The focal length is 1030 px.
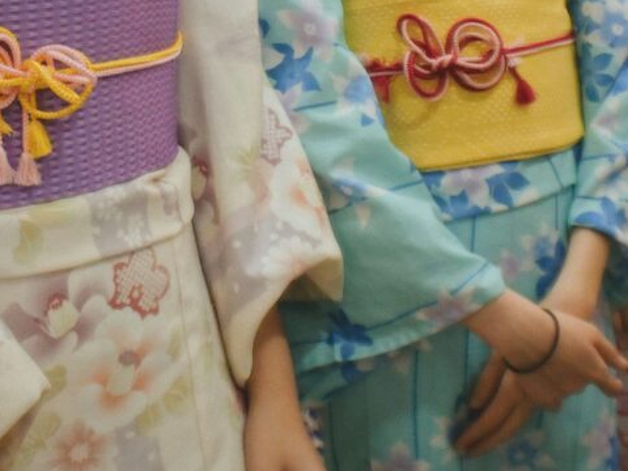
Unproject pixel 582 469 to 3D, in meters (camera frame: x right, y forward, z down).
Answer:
(0.33, 1.26, 0.28)

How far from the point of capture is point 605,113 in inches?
48.4

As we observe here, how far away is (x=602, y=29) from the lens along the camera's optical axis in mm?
1240

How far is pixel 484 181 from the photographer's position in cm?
116

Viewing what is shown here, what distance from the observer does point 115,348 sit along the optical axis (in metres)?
0.81

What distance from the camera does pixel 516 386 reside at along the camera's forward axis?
3.75ft

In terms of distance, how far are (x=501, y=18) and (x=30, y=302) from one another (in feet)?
2.07

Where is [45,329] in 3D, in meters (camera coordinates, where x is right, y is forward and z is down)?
(-0.20, 0.78, 0.07)

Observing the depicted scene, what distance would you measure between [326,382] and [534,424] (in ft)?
0.93

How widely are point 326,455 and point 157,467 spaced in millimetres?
438

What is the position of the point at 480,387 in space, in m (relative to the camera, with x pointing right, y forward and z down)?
(0.19, 1.18, 0.17)

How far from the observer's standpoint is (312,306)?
43.7 inches

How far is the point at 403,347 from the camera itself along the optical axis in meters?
1.14

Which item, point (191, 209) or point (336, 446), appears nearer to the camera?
point (191, 209)

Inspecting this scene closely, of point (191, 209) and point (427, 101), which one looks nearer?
point (191, 209)

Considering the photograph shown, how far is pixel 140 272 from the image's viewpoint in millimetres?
827

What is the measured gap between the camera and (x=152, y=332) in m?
0.83

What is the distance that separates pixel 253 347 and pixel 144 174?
201mm

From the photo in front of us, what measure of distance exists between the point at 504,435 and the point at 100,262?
1.86ft

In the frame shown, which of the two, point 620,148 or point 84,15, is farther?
point 620,148

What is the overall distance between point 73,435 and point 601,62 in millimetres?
787
